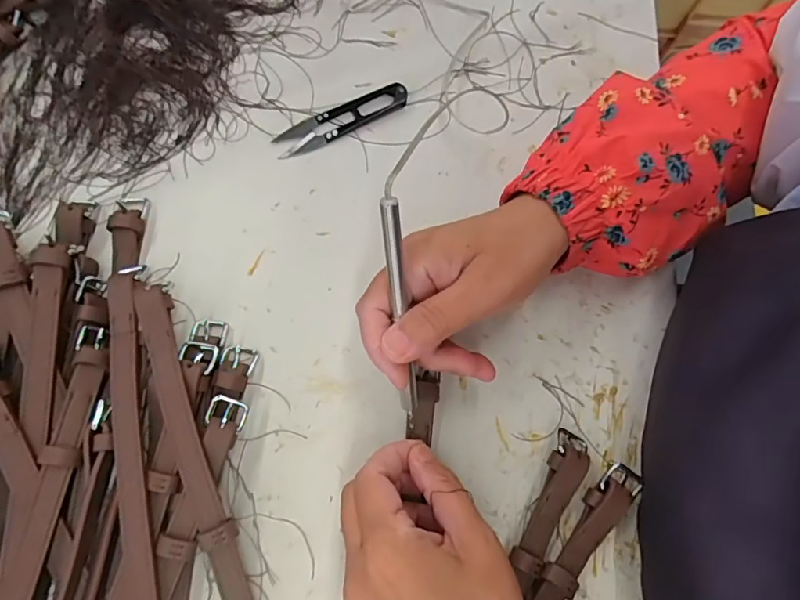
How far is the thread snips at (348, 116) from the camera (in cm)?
35.8
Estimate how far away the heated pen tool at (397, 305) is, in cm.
26.2
